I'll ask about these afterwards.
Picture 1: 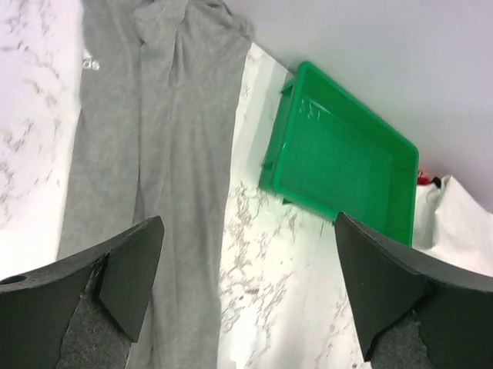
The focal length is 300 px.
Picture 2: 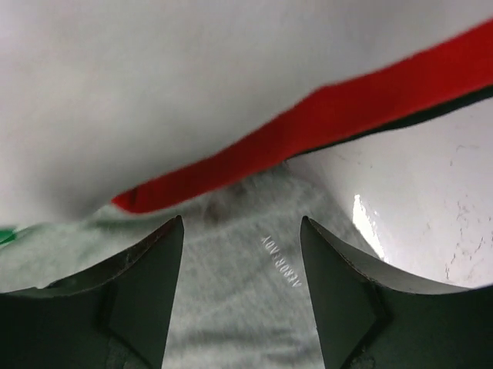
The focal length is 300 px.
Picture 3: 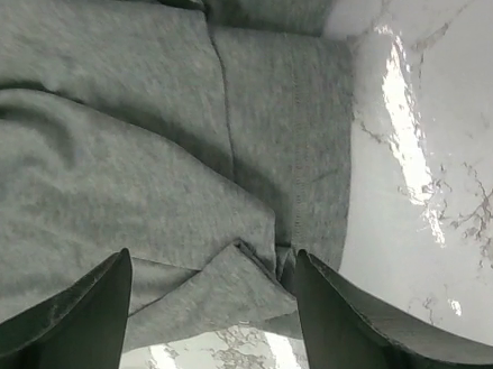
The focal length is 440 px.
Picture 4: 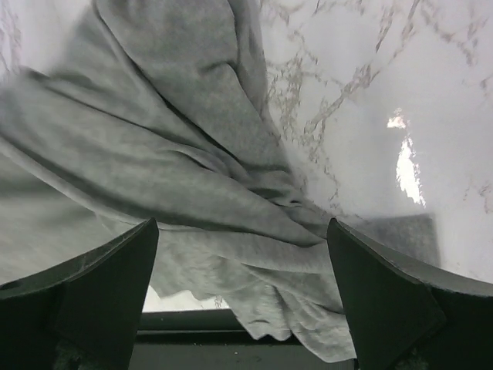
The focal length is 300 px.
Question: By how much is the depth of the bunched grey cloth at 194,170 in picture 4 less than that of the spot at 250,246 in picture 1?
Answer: 0.284 m

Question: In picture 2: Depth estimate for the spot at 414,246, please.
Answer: ~0.164 m

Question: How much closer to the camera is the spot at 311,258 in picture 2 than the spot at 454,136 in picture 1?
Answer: 0.483 m

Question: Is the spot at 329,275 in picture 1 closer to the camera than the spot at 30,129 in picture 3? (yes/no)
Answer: no

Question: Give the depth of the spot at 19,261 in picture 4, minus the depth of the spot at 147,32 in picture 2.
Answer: 0.191 m

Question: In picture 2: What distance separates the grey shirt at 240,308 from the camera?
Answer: ~0.192 m

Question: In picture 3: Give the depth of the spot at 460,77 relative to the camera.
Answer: ~0.192 m

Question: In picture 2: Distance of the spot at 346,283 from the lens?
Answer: ~0.084 m

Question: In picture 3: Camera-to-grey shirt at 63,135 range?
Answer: ~0.225 m

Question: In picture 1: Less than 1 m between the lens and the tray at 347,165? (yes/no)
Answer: yes

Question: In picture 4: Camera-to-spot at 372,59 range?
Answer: ~0.191 m

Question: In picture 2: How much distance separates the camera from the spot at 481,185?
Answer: ~0.153 m

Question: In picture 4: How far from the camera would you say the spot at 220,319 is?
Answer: ~0.283 m

